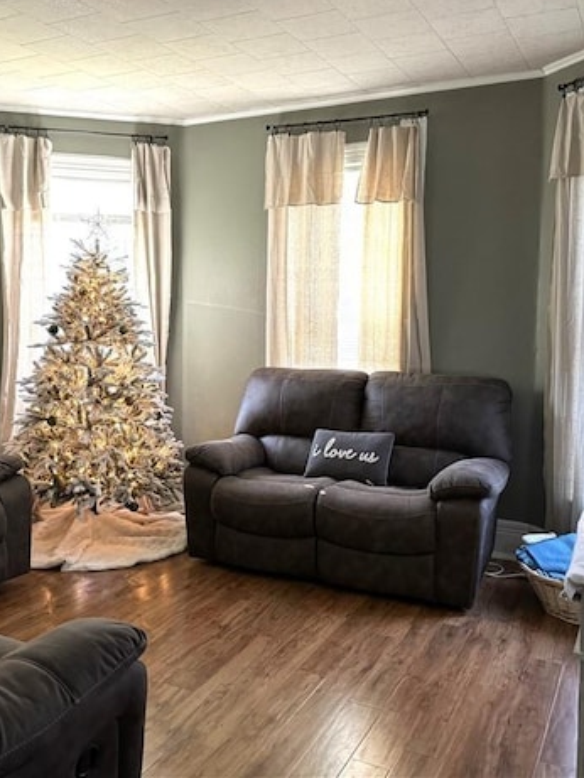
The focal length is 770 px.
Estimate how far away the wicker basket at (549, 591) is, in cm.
344.9
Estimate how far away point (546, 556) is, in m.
3.60
